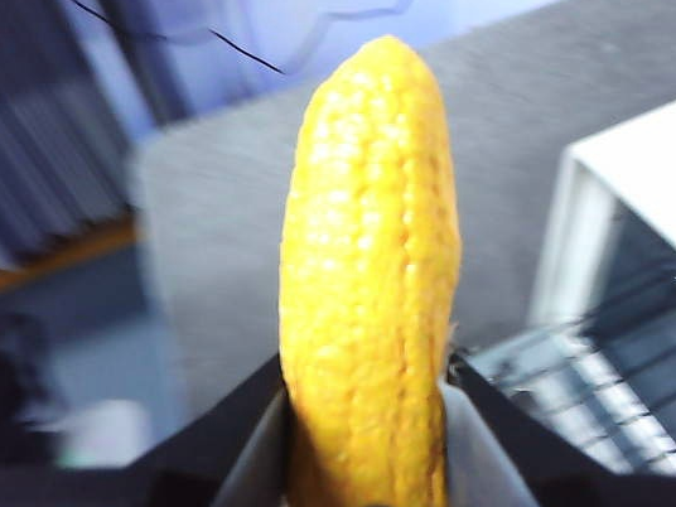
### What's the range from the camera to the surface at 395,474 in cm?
~9.8 centimetres

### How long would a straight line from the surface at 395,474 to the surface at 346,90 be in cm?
~6.8 centimetres

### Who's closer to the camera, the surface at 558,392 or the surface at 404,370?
the surface at 404,370

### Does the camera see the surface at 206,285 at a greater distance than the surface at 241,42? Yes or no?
no

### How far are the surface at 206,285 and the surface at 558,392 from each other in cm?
~31.1 centimetres

